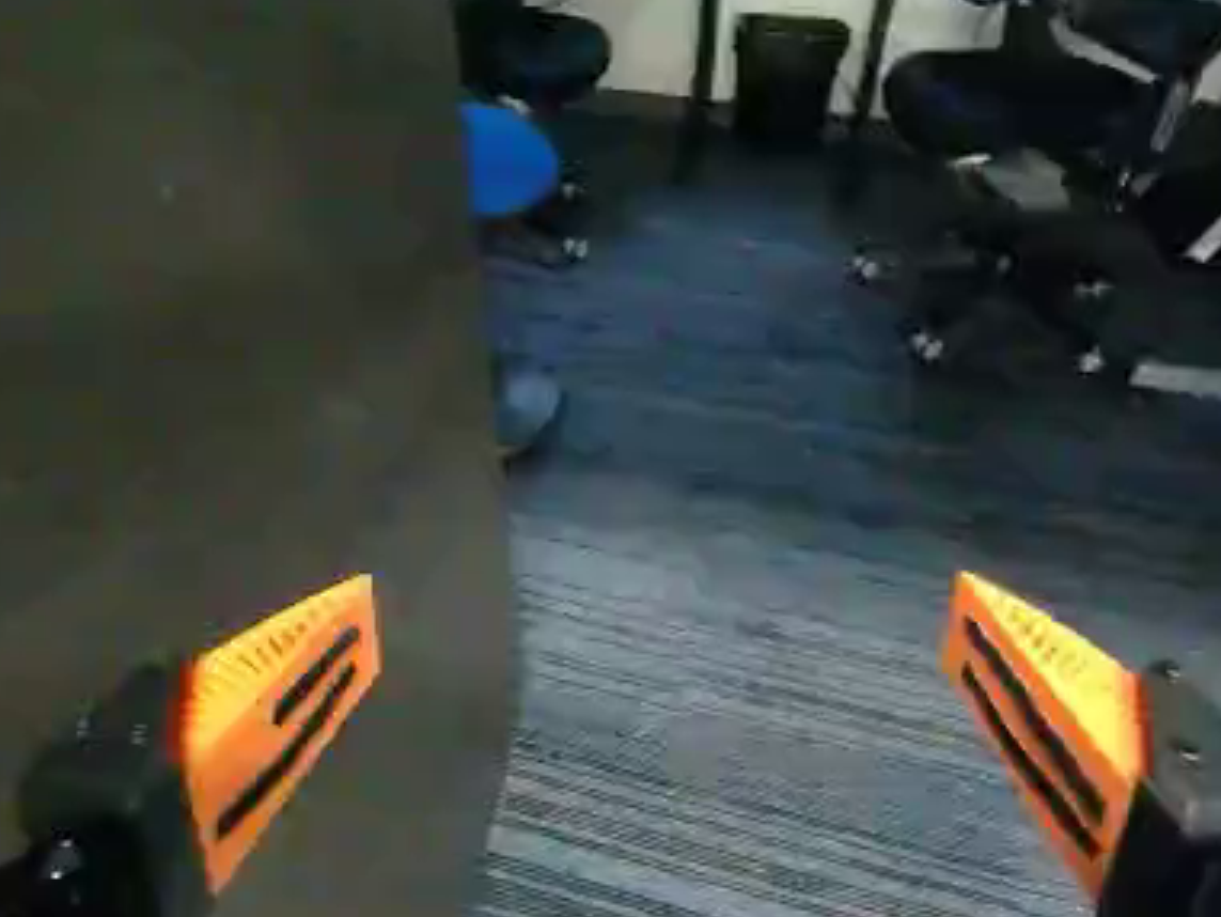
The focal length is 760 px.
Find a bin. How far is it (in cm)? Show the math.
Position in the image: (789, 78)
Edges: (735, 83), (831, 83)
Size in pixels = 831 - 735 = 96 px
Actual size ≈ 31.8 cm
Depth = focal length · actual size / size in pixels = 760 · 31.8 / 96 = 251.8 cm
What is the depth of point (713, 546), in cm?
130.9
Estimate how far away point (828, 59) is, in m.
2.48
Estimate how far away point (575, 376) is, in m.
1.67
